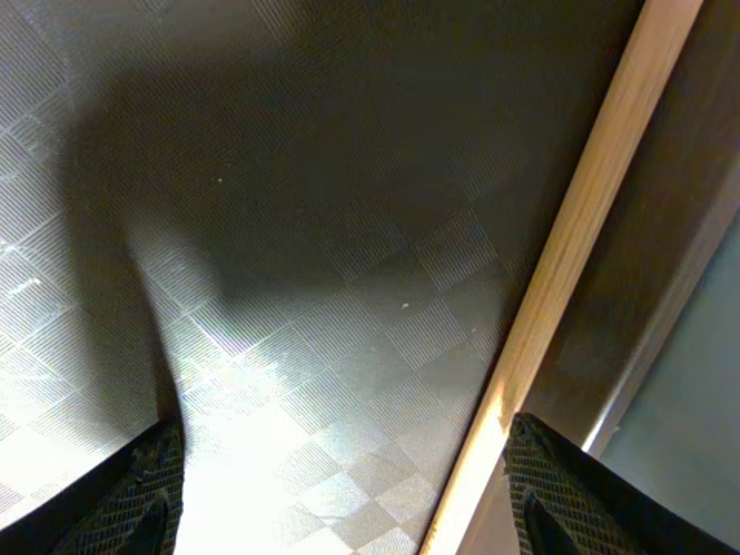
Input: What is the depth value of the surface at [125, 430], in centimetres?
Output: 9.1 cm
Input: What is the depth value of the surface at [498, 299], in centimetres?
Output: 9.5 cm
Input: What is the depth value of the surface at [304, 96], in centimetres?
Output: 7.2 cm
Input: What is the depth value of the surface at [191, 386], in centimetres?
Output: 9.0 cm
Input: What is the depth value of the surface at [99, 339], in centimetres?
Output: 8.2 cm
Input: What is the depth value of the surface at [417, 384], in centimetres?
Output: 10.0 cm
